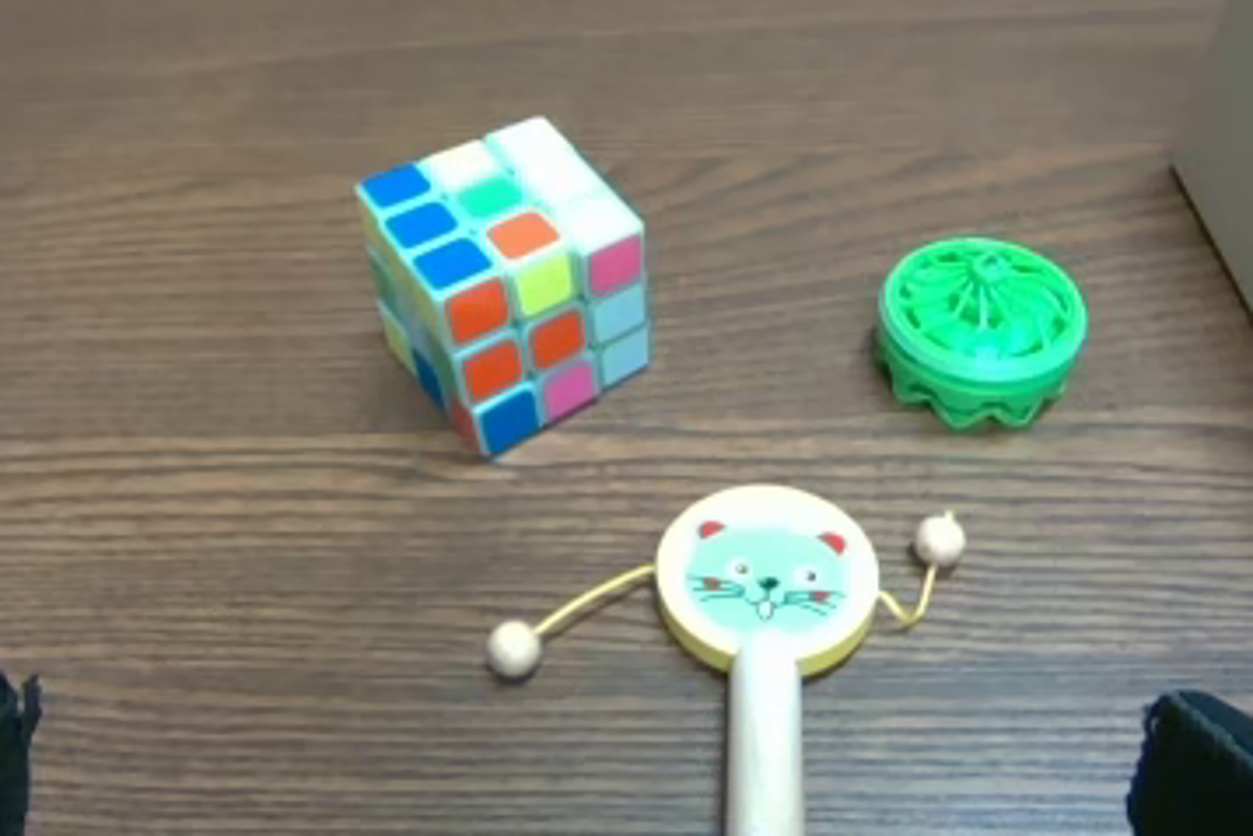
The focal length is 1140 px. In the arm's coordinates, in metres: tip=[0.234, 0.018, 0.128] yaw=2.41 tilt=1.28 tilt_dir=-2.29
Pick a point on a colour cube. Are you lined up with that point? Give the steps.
Colour cube: pixel (502, 232)
Spot straight below the gripper: below the picture
Gap right in the picture ~ -0.025 m
Gap up in the picture ~ 0.173 m
Picture right, in the arm's axes = (cos(yaw), sin(yaw)) = (cos(2.41), sin(2.41)) = (-0.744, 0.668)
Picture up, in the arm's axes = (-sin(yaw), cos(yaw)) = (-0.668, -0.744)
Move = gap right * picture right + gap up * picture up = -0.025 * (-0.744, 0.668) + 0.173 * (-0.668, -0.744) = (-0.097, -0.145) m
Target = tip + move = (0.234, 0.018) + (-0.097, -0.145) = (0.137, -0.127) m
Distance to move = sqrt((-0.097)**2 + (-0.145)**2) = 0.174 m
Lined up (within 0.02 m)? 0.174 >= 0.02, so no
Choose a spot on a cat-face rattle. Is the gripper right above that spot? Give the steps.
Cat-face rattle: pixel (768, 568)
Spot straight below the gripper: below the picture
Gap right in the picture ~ 0.035 m
Gap up in the picture ~ 0.106 m
Picture right, in the arm's axes = (cos(yaw), sin(yaw)) = (cos(2.41), sin(2.41)) = (-0.744, 0.668)
Picture up, in the arm's axes = (-sin(yaw), cos(yaw)) = (-0.668, -0.744)
Move = gap right * picture right + gap up * picture up = 0.035 * (-0.744, 0.668) + 0.106 * (-0.668, -0.744) = (-0.097, -0.055) m
Target = tip + move = (0.234, 0.018) + (-0.097, -0.055) = (0.137, -0.037) m
Distance to move = sqrt((-0.097)**2 + (-0.055)**2) = 0.112 m
Lined up (within 0.02 m)? 0.112 >= 0.02, so no
